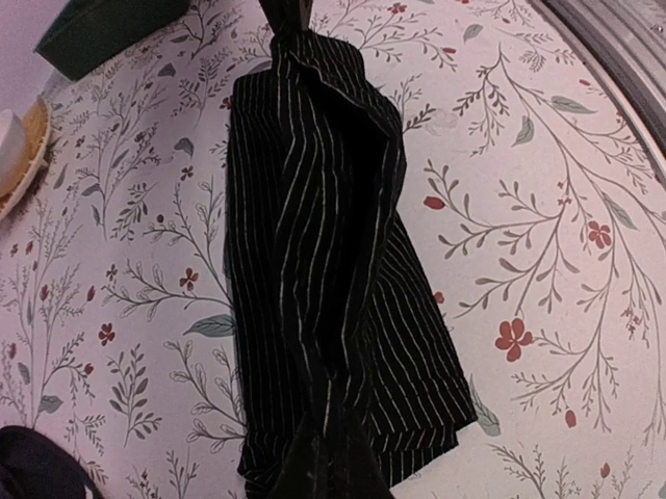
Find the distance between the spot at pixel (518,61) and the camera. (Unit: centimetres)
20.9 centimetres
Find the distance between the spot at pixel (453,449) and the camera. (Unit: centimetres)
13.7 centimetres
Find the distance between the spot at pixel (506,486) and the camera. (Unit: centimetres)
12.3 centimetres
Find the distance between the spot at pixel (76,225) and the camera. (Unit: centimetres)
25.9 centimetres
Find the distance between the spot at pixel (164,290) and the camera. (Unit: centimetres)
20.8 centimetres
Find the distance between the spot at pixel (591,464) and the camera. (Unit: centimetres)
11.4 centimetres
